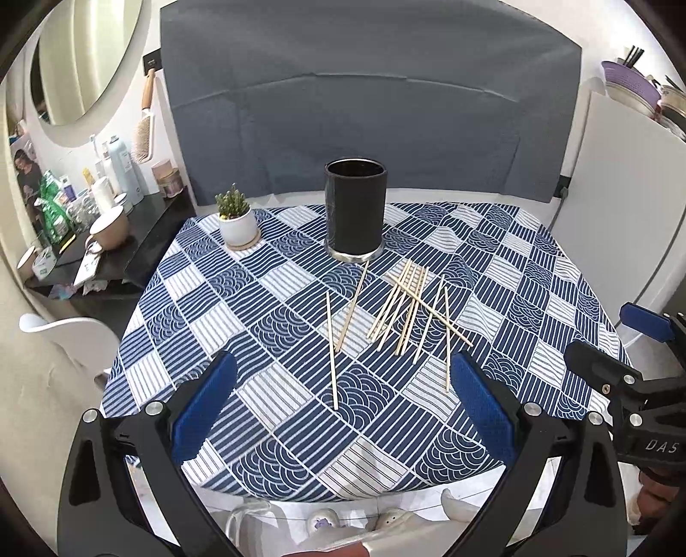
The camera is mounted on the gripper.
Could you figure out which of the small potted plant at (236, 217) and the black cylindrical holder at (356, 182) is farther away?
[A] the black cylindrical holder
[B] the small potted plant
[B] the small potted plant
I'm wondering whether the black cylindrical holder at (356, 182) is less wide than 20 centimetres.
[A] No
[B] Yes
[B] Yes
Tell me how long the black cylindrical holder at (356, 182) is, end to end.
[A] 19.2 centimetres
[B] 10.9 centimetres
[A] 19.2 centimetres
